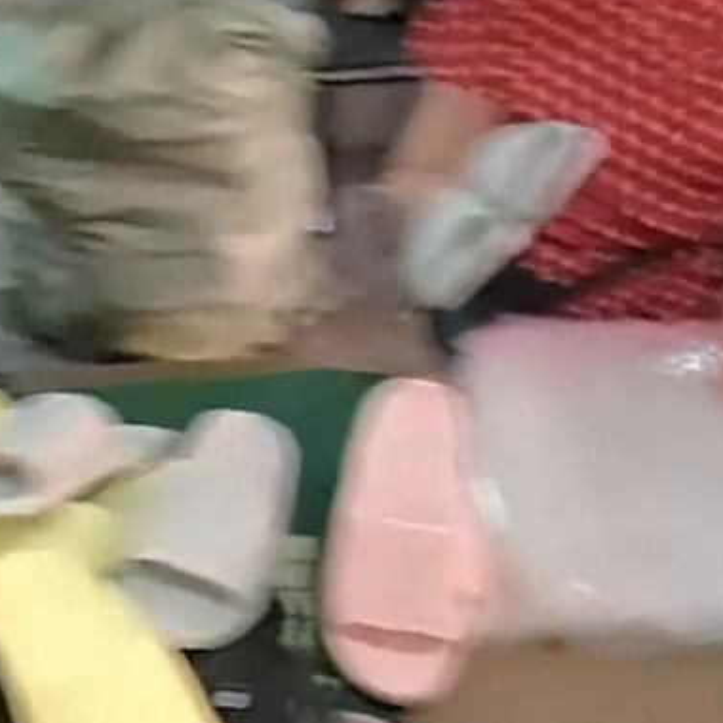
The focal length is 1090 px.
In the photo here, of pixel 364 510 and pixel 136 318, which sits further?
pixel 136 318

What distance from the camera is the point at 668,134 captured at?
1.14 metres

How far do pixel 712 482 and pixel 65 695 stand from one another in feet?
1.85

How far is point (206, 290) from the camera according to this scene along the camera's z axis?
6.297 ft

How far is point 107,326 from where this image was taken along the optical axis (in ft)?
6.46

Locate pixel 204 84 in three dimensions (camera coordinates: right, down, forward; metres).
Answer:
(-0.254, -0.447, 1.797)

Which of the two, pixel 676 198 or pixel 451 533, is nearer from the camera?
pixel 451 533

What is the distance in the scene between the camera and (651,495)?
97.9cm

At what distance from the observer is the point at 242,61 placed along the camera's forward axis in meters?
1.80

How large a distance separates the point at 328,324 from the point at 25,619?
4.774 ft

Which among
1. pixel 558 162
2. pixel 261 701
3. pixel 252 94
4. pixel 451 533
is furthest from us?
pixel 252 94

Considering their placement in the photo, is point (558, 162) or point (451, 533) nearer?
point (451, 533)

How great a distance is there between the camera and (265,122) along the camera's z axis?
1904 millimetres

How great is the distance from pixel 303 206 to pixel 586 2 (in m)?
1.04

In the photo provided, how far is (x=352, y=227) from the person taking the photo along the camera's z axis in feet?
7.63

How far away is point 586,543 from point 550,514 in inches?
1.74

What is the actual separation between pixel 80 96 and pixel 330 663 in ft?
4.25

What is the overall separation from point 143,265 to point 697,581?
1235 mm

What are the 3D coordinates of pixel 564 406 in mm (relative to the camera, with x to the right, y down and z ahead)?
(194, 43, 1042)

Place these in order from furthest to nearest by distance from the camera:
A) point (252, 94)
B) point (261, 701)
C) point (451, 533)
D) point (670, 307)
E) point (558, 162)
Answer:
1. point (252, 94)
2. point (670, 307)
3. point (558, 162)
4. point (451, 533)
5. point (261, 701)

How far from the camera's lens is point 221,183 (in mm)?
1860

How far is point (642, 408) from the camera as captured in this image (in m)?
1.00

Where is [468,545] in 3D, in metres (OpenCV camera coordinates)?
(0.087, 0.148, 0.875)
